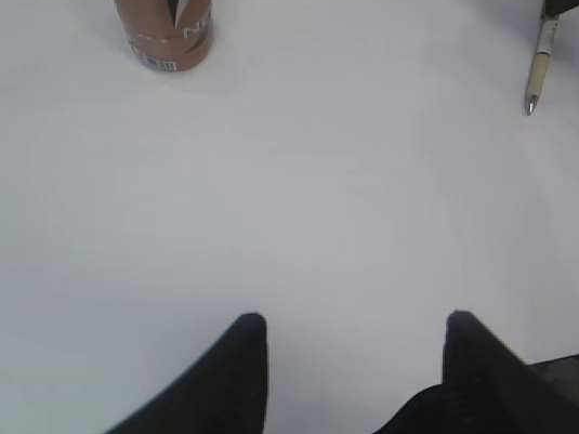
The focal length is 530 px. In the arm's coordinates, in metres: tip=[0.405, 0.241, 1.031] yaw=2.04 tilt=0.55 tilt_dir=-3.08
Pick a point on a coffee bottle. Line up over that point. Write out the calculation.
Coffee bottle: pixel (162, 3)
Where the gripper would land: (263, 302)
Error right in the picture ≈ -0.067 m
Error up in the picture ≈ 0.166 m
Picture right, in the arm's axes = (cos(yaw), sin(yaw)) = (cos(2.04), sin(2.04)) = (-0.452, 0.892)
Picture up, in the arm's axes = (-sin(yaw), cos(yaw)) = (-0.892, -0.452)
Move = error right · picture right + error up · picture up = -0.067 · (-0.452, 0.892) + 0.166 · (-0.892, -0.452) = (-0.118, -0.135) m
Goal = tip + move = (0.405, 0.241) + (-0.118, -0.135) = (0.287, 0.106) m
Length of the move = √((-0.118)² + (-0.135)²) = 0.179 m
Already lined up (within 0.02 m)? 0.179 ≥ 0.02, so no
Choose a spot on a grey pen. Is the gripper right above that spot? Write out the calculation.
Grey pen: pixel (549, 23)
Where the gripper would land: (263, 302)
Error right in the picture ≈ 0.238 m
Error up in the picture ≈ 0.237 m
Picture right, in the arm's axes = (cos(yaw), sin(yaw)) = (cos(2.04), sin(2.04)) = (-0.452, 0.892)
Picture up, in the arm's axes = (-sin(yaw), cos(yaw)) = (-0.892, -0.452)
Move = error right · picture right + error up · picture up = 0.238 · (-0.452, 0.892) + 0.237 · (-0.892, -0.452) = (-0.319, 0.105) m
Goal = tip + move = (0.405, 0.241) + (-0.319, 0.105) = (0.086, 0.346) m
Length of the move = √((-0.319)² + 0.105²) = 0.336 m
Lined up (within 0.02 m)? 0.336 ≥ 0.02, so no
